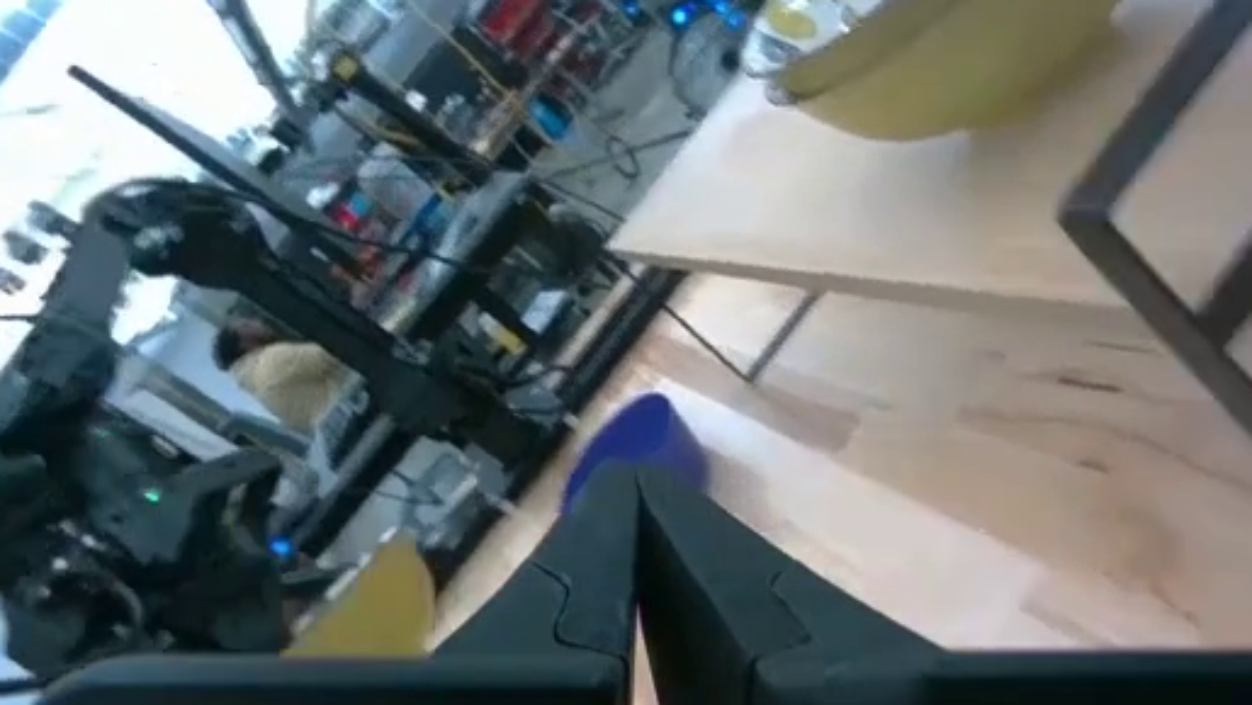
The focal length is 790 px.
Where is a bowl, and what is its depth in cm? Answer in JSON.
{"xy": [937, 10], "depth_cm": 19.3}
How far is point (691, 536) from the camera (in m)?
0.080
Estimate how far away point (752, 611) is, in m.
0.065
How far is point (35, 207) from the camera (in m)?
3.426
